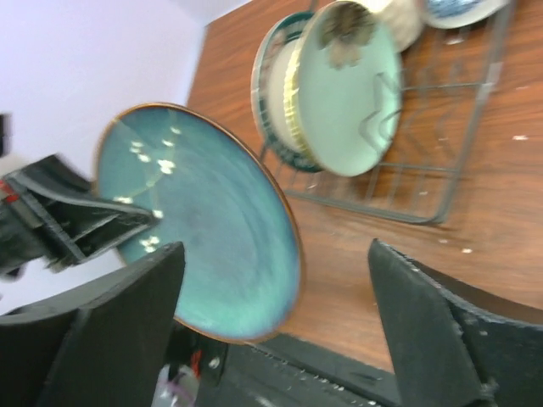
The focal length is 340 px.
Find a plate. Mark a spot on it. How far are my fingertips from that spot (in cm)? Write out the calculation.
Where the fingertips would meet: pixel (275, 248), depth ≈ 14.9 cm
Plate: pixel (168, 161), depth ≈ 27.1 cm
Ahead = object depth − fingertip depth = 27.1 − 14.9 = 12.2 cm
Right of the fingertips ≈ -8.8 cm
Down from the fingertips ≈ -5.6 cm
Distance = √(ahead² + right² + down²) = √(12.2² + (-8.8)² + (-5.6)²) = 16.1 cm
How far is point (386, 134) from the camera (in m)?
0.45
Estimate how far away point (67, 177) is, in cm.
31.5
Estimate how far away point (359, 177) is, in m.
0.48
